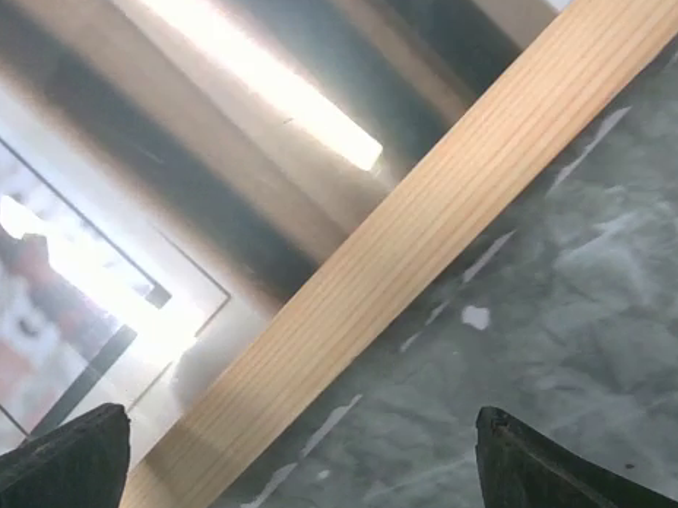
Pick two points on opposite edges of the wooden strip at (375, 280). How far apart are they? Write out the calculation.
Real size ≈ 2.0 cm
Endpoints: (342, 248), (403, 308)
Size in pixels = √((403 - 342)² + (308 - 248)²) = 86 px
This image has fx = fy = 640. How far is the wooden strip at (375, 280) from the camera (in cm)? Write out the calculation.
Depth = focal length × real size / size in pixels = 640 × 2.0 / 86 = 14.9 cm
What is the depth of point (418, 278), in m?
0.15
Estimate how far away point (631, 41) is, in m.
0.14
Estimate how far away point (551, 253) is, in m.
0.16
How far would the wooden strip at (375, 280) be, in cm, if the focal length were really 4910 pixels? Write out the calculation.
Depth = focal length × real size / size in pixels = 4910 × 2.0 / 86 = 114.2 cm
